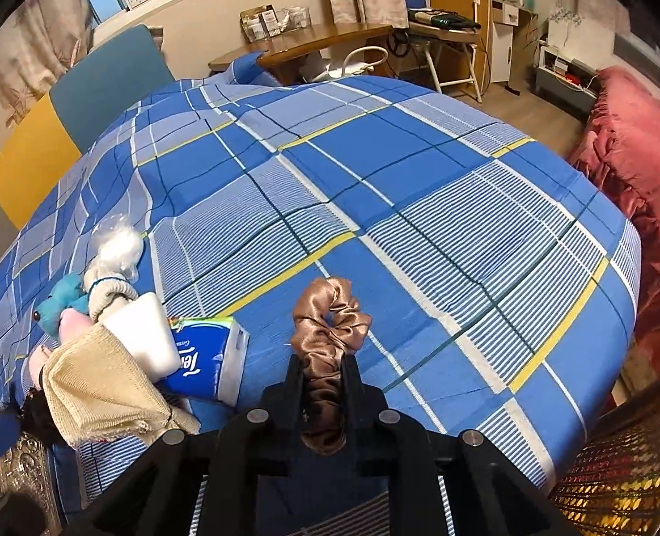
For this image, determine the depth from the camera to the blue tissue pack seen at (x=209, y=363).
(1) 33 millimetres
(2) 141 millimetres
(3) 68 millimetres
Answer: (2)
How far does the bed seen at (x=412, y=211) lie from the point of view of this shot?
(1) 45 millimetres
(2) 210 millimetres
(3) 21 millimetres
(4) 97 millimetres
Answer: (2)
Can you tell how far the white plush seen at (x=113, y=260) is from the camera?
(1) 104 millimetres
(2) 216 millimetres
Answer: (2)
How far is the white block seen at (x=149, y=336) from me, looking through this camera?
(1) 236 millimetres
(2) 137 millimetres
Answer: (2)
